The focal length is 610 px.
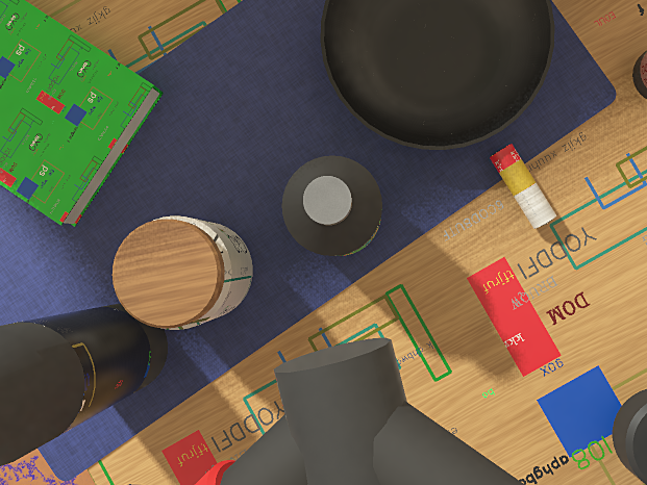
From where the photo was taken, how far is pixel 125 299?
42.8 centimetres

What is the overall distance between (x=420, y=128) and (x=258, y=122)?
0.451 feet

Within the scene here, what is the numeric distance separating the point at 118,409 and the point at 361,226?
0.28m

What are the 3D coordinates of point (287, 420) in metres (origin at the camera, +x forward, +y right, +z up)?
(0.298, -0.017, -0.087)

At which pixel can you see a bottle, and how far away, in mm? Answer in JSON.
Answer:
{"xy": [332, 206], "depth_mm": 378}

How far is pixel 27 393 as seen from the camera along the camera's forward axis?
331mm

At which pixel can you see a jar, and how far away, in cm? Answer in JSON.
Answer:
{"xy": [181, 272], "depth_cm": 42.5}

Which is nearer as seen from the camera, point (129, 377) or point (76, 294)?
point (129, 377)

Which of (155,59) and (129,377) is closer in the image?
(129,377)

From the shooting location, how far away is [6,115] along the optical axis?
0.52m

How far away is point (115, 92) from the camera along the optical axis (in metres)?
0.51

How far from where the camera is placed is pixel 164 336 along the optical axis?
52.5 centimetres

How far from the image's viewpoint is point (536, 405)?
0.51 metres

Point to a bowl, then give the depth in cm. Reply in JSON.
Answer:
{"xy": [437, 57], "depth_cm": 51.2}

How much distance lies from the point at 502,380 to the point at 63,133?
0.42m

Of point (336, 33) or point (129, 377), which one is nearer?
point (129, 377)

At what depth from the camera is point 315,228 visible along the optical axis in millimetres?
402

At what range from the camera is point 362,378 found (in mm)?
276

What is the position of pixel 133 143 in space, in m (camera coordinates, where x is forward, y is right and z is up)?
(0.536, -0.162, 0.085)

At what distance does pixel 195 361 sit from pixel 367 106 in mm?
258
